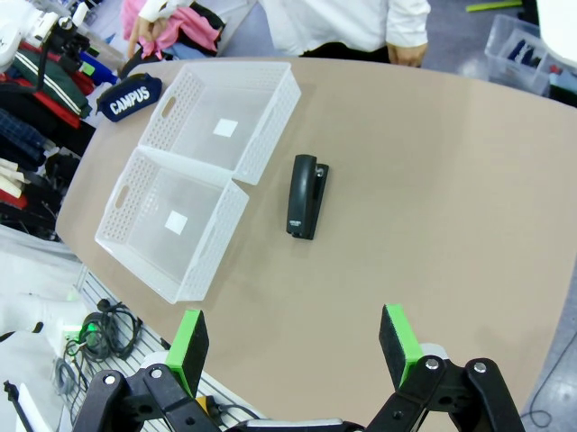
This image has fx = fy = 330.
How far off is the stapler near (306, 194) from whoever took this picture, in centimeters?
around 44.8 centimeters

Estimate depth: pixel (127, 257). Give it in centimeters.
around 57.9 centimeters

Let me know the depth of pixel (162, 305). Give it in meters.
around 0.563 meters

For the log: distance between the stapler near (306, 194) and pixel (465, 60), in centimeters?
around 152.3 centimeters

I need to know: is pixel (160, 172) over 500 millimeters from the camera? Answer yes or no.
yes

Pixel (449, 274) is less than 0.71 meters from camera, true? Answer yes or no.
yes

